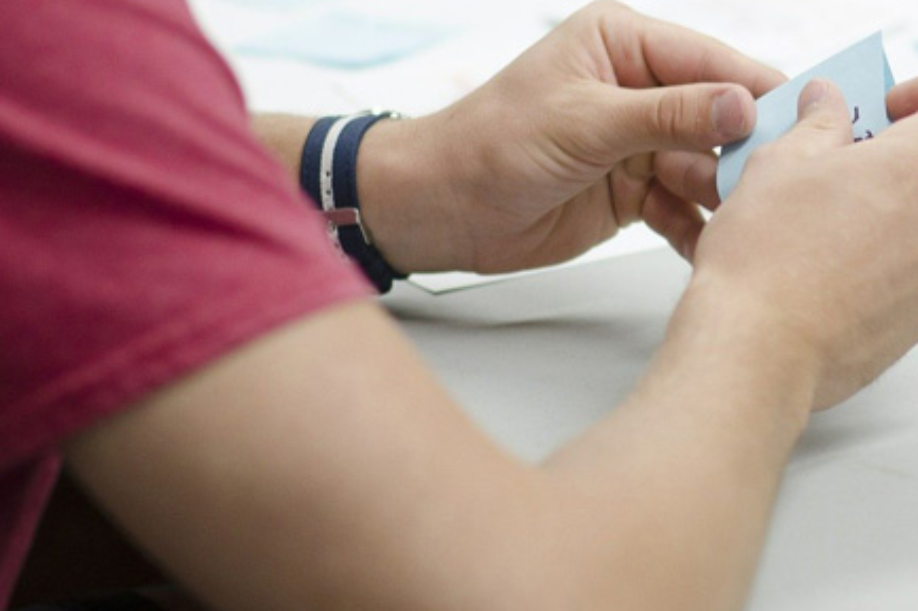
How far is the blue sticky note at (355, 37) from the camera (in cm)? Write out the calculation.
Endpoints: (239, 50), (447, 33)
Physical span ~ 12.7 cm
Span in pixels = sqrt((447 - 239)**2 + (50 - 33)**2) = 209 px
Focal length ~ 3930 px
Distance from the camera = focal length * physical span / span in pixels = 3930 * 12.7 / 209 = 238.8 cm
